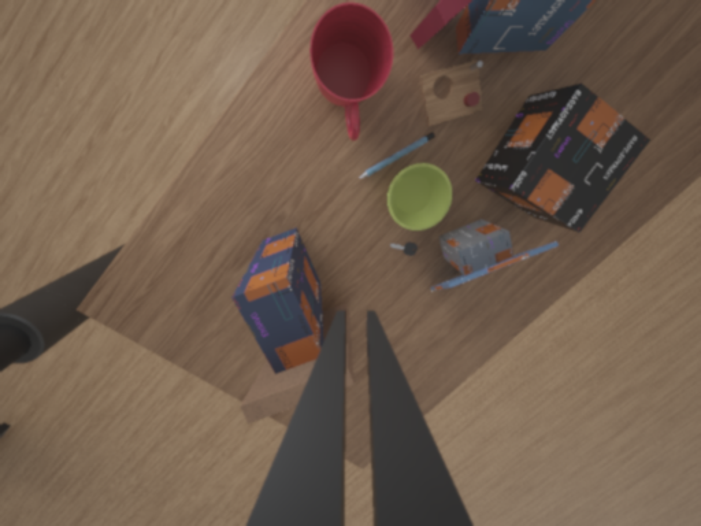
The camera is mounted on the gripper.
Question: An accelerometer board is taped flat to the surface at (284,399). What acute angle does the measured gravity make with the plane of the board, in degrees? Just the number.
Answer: 74

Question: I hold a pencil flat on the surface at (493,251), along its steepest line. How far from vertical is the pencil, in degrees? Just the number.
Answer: 90

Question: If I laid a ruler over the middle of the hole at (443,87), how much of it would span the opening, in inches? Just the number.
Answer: 1.1

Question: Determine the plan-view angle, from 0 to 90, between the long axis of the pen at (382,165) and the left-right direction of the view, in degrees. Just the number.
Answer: 29

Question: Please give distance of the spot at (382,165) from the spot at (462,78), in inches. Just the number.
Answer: 6.0

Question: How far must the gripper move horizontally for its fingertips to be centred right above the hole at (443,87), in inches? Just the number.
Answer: 8.4

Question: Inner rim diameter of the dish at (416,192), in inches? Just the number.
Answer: 3.4

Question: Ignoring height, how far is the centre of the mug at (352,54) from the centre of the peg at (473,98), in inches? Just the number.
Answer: 7.0

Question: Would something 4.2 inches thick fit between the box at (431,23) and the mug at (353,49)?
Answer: No.

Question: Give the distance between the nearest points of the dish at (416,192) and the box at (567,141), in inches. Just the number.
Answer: 2.0

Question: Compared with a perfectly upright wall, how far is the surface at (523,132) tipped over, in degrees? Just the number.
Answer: 0

